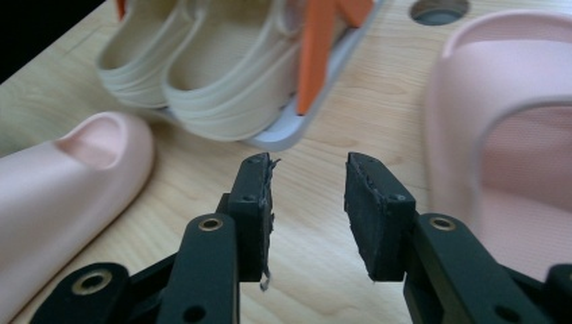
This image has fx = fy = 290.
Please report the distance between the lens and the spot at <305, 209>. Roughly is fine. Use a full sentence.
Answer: The spot at <305, 209> is at a depth of 20 centimeters.
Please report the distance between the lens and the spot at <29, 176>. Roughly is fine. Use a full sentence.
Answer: The spot at <29, 176> is at a depth of 20 centimeters.
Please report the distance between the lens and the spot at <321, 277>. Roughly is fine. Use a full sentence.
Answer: The spot at <321, 277> is at a depth of 17 centimeters.
